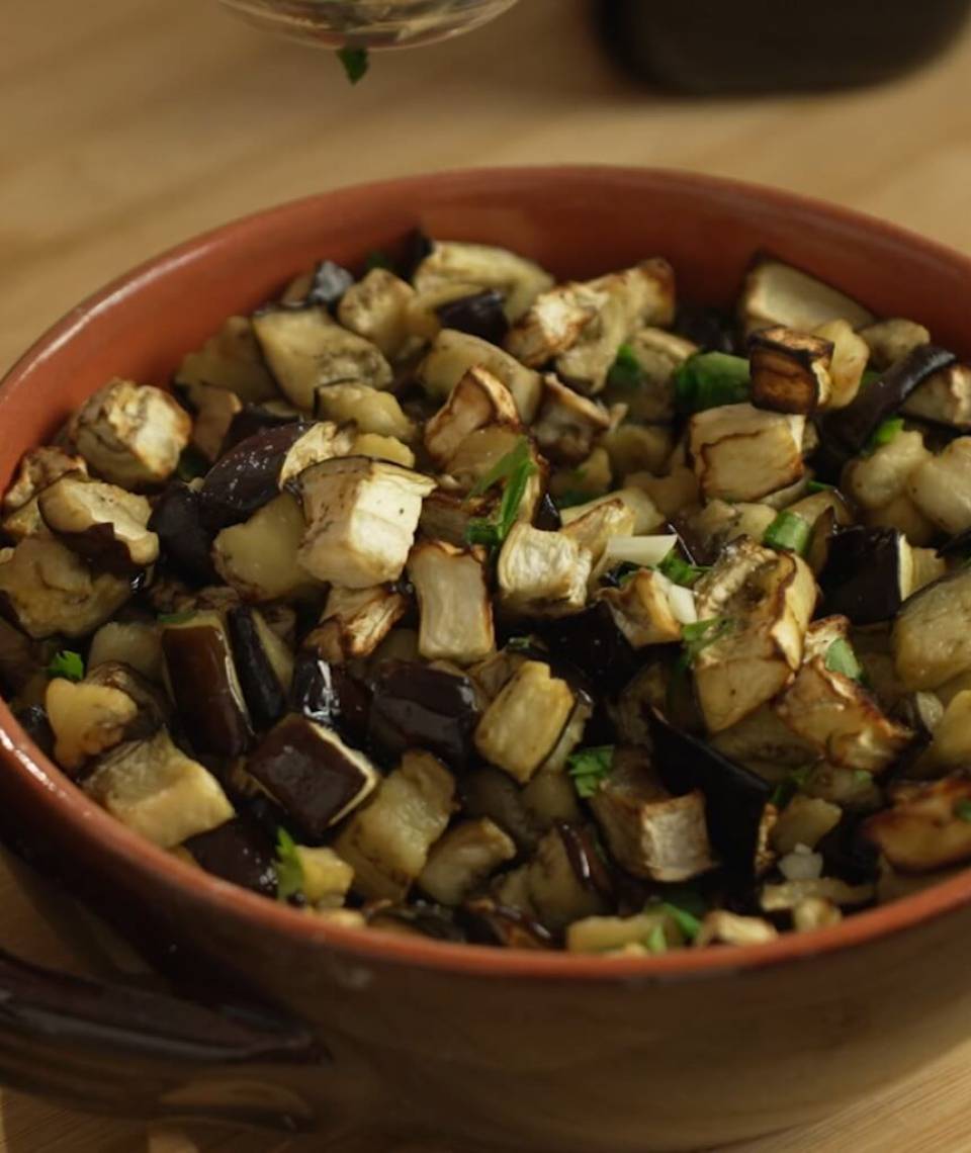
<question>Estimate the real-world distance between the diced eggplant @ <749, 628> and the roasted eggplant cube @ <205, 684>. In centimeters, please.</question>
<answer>I'd say 10 cm.</answer>
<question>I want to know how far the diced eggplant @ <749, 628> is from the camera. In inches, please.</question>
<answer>It's 21 in away.</answer>
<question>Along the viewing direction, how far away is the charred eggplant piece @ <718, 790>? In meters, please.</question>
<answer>Depth: 0.52 m.</answer>
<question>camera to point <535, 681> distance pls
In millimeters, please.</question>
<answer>About 517 mm.</answer>
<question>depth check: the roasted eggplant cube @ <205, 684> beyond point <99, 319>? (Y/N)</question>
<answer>N.</answer>
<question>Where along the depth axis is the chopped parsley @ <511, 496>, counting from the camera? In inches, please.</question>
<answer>Looks like 22 in.</answer>
